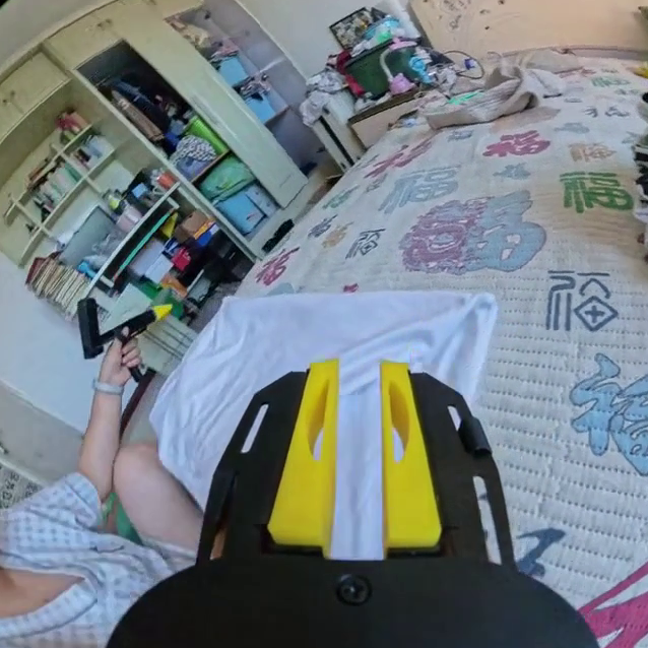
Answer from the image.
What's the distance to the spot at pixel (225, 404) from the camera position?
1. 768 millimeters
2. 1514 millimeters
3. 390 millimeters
3. 390 millimeters
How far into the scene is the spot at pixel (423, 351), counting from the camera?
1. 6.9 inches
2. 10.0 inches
2. 10.0 inches
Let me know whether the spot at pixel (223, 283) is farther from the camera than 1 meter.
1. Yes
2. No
1. Yes
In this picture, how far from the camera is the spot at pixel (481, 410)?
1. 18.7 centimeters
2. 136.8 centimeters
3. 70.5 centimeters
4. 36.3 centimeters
1. 18.7 centimeters
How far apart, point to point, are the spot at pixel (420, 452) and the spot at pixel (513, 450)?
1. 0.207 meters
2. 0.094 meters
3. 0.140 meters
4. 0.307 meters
3. 0.140 meters
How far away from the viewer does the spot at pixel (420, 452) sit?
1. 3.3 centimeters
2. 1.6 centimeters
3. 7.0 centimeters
3. 7.0 centimeters
